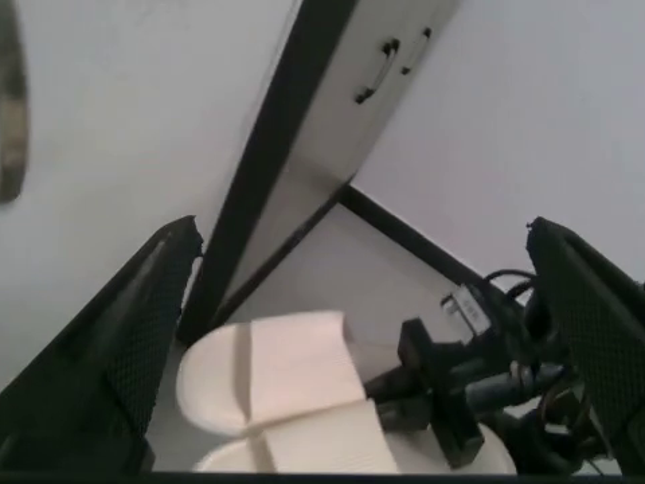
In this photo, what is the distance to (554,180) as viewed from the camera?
1086 millimetres

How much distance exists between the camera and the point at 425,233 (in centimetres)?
118.2

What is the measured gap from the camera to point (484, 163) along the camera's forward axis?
106.5 centimetres

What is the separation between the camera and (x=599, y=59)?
0.950 m

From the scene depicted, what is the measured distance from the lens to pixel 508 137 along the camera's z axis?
103.7 cm

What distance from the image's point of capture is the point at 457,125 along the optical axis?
1040 millimetres

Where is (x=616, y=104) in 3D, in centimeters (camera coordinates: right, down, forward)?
(66.7, -31.3, 98.3)

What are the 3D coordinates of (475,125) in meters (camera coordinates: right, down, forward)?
(0.360, -0.275, 1.035)

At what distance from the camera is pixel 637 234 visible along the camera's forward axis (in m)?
1.037

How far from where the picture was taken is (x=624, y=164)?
1.024 m

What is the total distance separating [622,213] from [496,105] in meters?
0.411

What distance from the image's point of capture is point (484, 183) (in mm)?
1083

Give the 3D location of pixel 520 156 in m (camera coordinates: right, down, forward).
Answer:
(0.476, -0.206, 1.049)
